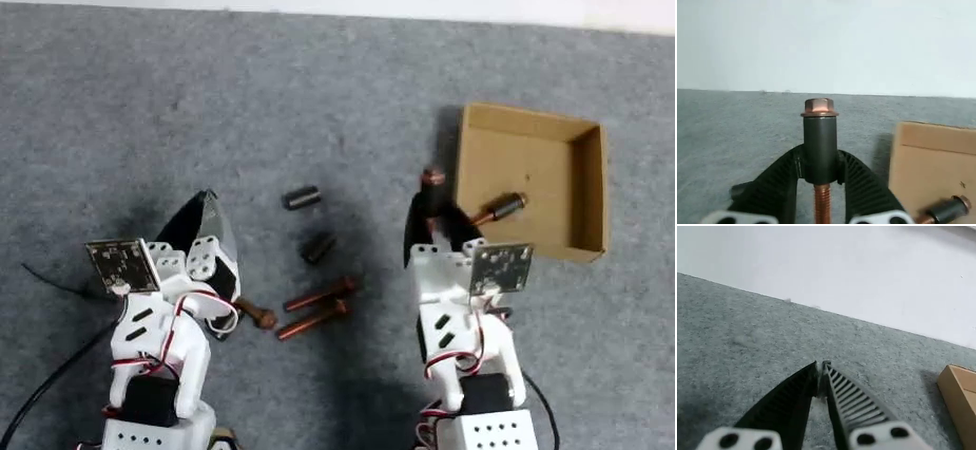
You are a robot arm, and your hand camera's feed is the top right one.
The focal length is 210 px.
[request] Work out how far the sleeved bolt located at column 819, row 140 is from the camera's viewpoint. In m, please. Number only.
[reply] 0.111
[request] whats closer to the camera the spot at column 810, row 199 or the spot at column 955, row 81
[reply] spot at column 810, row 199
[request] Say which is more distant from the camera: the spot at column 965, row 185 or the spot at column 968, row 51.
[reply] spot at column 968, row 51
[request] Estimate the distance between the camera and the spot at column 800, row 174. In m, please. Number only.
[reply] 0.115
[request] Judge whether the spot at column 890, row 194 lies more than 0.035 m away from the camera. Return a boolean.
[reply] true
